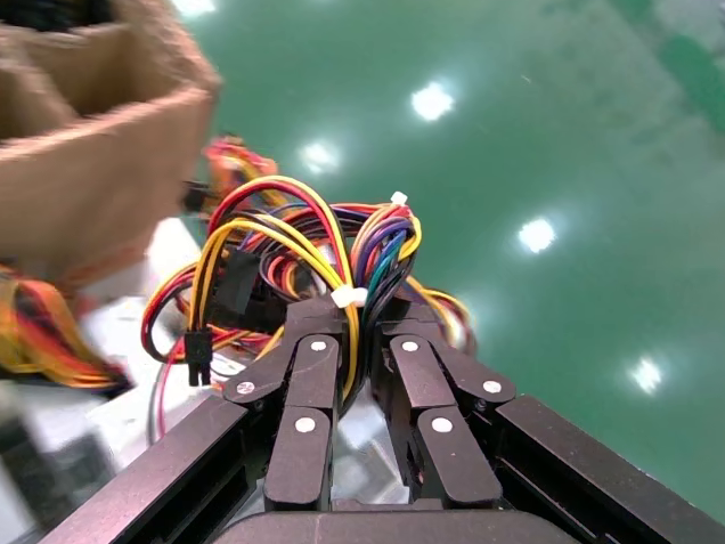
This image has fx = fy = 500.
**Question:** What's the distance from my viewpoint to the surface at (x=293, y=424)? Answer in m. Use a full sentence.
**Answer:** The camera is separated from the surface at (x=293, y=424) by 0.088 meters.

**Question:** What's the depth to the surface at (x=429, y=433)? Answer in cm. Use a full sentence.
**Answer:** The distance between the lens and the surface at (x=429, y=433) is 8.7 centimeters.

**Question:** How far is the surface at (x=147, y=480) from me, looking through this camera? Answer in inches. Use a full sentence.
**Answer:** From the lens, the surface at (x=147, y=480) is about 2.9 inches away.

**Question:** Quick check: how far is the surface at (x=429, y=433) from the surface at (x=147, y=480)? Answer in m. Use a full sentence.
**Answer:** As the crow flies, the surface at (x=429, y=433) to the surface at (x=147, y=480) is 0.047 meters.

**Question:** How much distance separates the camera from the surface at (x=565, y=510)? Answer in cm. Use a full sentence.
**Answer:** The surface at (x=565, y=510) is at a depth of 8.6 centimeters.

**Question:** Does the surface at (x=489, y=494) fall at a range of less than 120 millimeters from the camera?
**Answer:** yes

